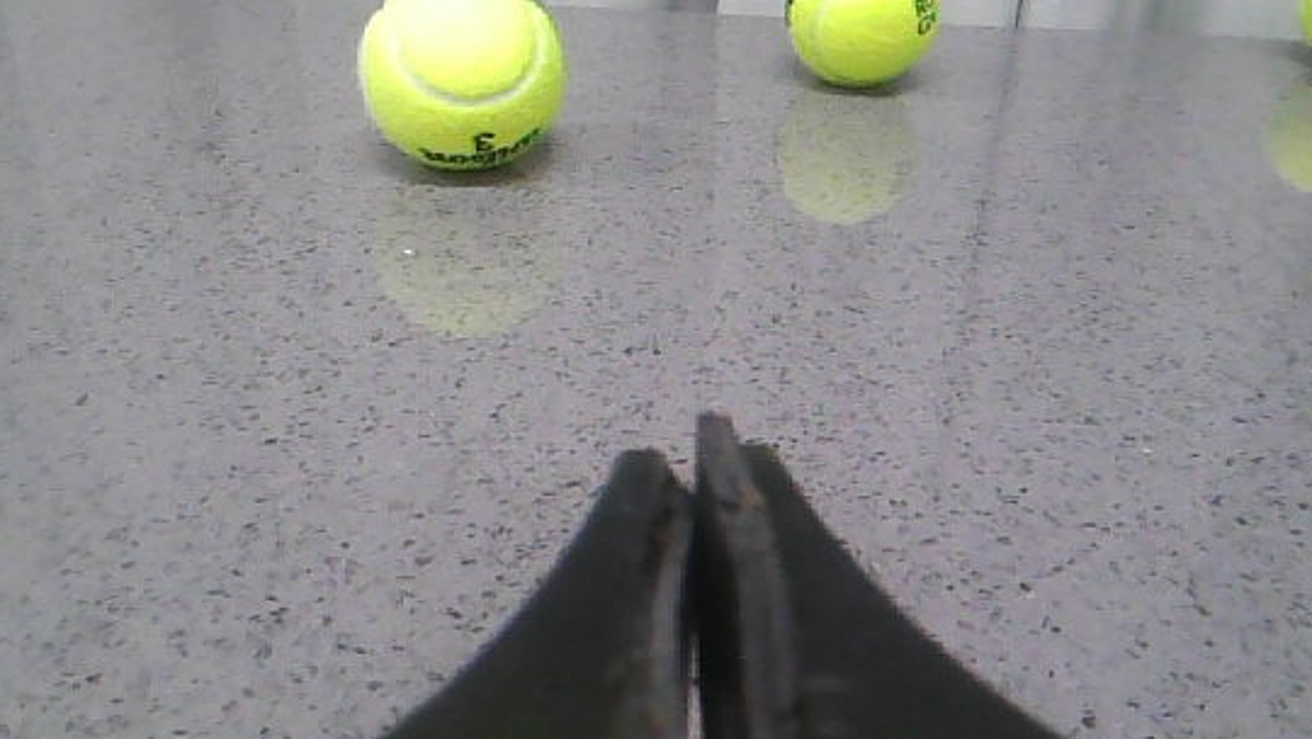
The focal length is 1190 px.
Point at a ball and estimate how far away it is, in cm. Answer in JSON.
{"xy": [462, 79], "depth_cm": 37.5}
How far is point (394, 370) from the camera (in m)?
0.293
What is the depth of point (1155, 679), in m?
0.208
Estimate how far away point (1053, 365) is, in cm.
30.7
